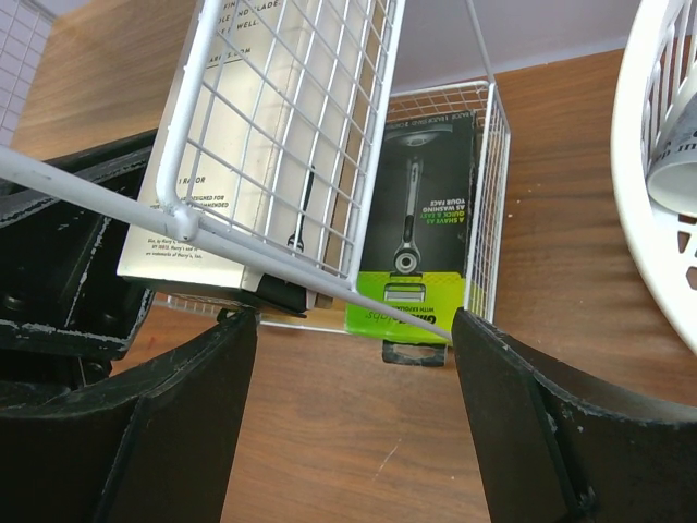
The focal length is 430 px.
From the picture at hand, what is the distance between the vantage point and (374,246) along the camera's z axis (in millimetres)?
351

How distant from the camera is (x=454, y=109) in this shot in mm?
421

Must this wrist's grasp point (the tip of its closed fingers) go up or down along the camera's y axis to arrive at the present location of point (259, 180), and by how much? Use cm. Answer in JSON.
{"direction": "up", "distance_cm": 4.2}

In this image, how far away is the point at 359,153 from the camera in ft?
0.50

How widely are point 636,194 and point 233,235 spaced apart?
17.0cm

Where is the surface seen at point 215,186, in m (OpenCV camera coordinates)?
(-0.038, -0.022, 0.115)

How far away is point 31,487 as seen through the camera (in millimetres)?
52

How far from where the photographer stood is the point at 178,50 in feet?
0.72

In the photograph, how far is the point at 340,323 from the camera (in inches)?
16.22

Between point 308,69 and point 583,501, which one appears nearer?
point 583,501

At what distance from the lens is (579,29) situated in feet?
1.17

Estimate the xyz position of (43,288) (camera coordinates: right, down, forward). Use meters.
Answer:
(-0.103, 0.007, 0.139)

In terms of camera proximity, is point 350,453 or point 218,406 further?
point 350,453

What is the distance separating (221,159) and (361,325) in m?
0.24

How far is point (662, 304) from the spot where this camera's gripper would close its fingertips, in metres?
0.13

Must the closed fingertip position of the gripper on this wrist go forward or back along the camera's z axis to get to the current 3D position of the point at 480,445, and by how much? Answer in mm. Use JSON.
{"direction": "back", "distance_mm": 33}

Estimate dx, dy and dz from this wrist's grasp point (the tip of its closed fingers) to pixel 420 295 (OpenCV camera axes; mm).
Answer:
(49, 3, 173)

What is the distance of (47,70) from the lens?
29.8cm

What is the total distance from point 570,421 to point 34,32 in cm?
41.1

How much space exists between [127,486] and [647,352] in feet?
1.11

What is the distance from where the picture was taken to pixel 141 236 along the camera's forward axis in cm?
13.2

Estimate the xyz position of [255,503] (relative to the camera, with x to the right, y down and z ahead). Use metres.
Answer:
(-0.101, 0.235, 0.423)

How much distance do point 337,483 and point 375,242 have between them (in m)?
0.22

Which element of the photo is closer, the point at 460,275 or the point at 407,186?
the point at 460,275

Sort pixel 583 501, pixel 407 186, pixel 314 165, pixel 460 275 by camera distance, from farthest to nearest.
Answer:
pixel 407 186 → pixel 460 275 → pixel 314 165 → pixel 583 501

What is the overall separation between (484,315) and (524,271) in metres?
0.05

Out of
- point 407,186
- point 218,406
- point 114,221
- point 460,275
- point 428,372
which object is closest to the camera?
point 218,406
